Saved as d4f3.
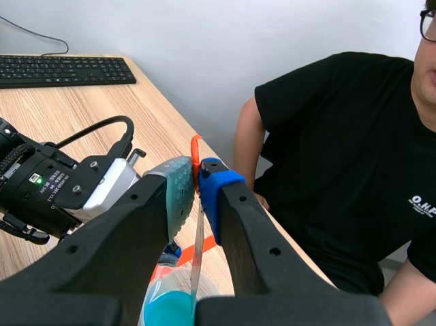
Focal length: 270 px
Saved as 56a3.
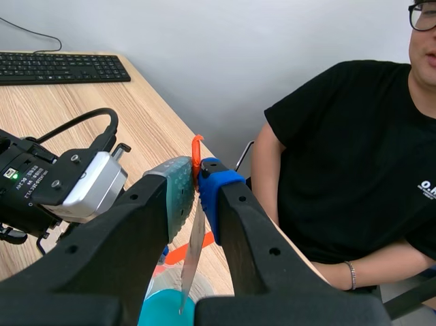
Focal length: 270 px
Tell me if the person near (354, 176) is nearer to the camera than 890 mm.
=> yes
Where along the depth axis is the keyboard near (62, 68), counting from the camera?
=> approximately 641 mm
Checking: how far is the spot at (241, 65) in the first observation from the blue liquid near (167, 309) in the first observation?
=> approximately 695 mm
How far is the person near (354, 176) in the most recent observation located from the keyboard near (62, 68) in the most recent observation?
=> approximately 735 mm
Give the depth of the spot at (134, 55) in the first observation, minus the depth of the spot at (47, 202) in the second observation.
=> 640 mm
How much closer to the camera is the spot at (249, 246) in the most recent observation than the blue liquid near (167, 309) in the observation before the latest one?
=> 270 mm
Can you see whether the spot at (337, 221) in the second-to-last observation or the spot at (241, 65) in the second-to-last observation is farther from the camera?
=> the spot at (241, 65) in the second-to-last observation
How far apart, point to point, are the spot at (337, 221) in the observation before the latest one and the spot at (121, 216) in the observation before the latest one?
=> approximately 652 mm
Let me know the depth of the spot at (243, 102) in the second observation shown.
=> approximately 902 mm
